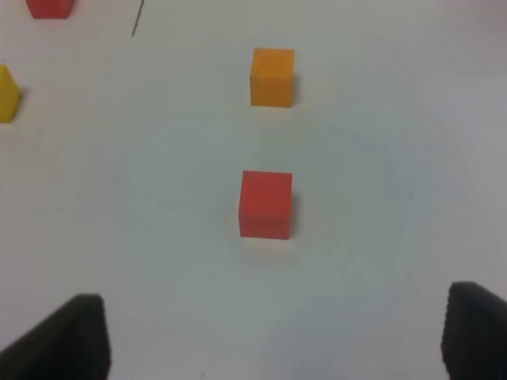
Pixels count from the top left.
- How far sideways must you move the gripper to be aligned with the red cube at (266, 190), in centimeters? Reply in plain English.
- Laterally, the red cube at (266, 190) lies away from the gripper tips by 1.4cm right.
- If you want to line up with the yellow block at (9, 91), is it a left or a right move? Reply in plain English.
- The yellow block at (9, 91) is positioned to the gripper's left.
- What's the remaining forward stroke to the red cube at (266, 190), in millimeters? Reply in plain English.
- The red cube at (266, 190) lies ahead of the gripper tips, along the gripper axis, by 246mm.
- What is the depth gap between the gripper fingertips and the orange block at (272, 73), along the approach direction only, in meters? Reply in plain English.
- Moving straight along its axis, the tool tip reaches the level of the orange block at (272, 73) after 0.360m.
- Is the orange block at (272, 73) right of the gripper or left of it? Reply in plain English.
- Compared with the jaws, the orange block at (272, 73) is off to the right.
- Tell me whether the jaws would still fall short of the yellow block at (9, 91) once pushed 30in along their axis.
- No.
